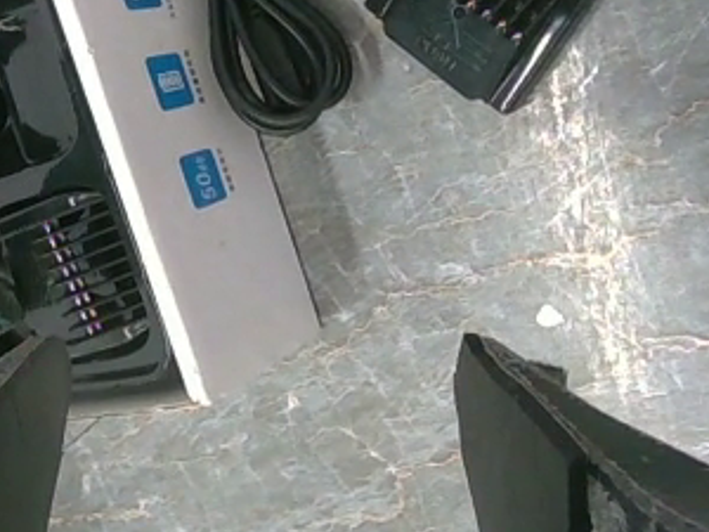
Taking depth into account, pixel (447,199) and pixel (499,195) are 1.6 centimetres apart.
Taking depth into account, pixel (608,436) and pixel (509,492) are 2.1 centimetres apart.
Taking depth into account, pixel (43,318) and pixel (303,431) are 9.5 centimetres apart.
The camera is separated from pixel (509,492) by 12.0 centimetres.
Of pixel (499,195) and pixel (43,318), the lower depth value goes to pixel (499,195).
For pixel (608,436) versus pixel (223,509), closer to the camera is pixel (608,436).
From the lens, pixel (447,199) is about 26.2 centimetres away.
Looking through the camera, pixel (303,431) is about 31.6 centimetres away.
